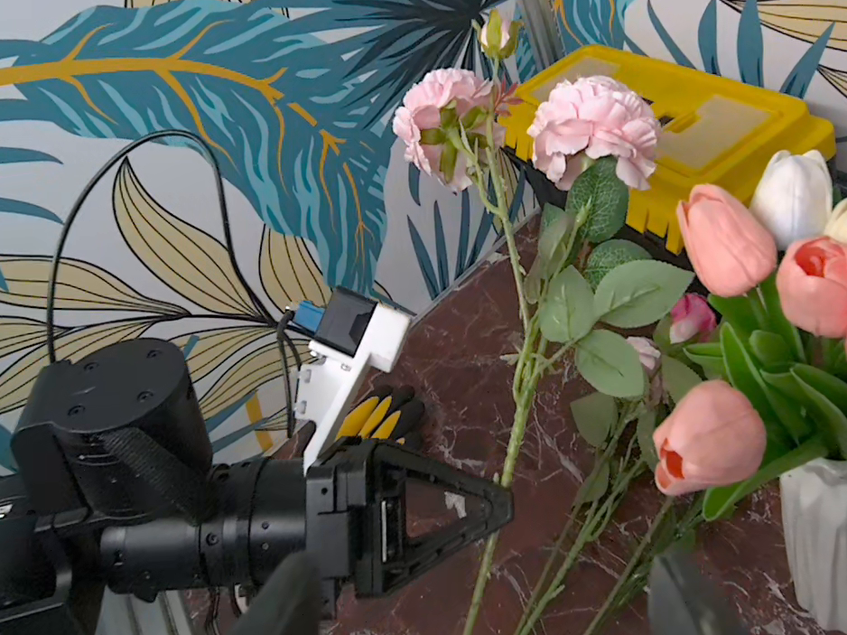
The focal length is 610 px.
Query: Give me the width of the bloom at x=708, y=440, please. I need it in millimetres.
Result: 39 mm
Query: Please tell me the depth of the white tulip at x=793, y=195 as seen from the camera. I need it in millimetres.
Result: 266 mm
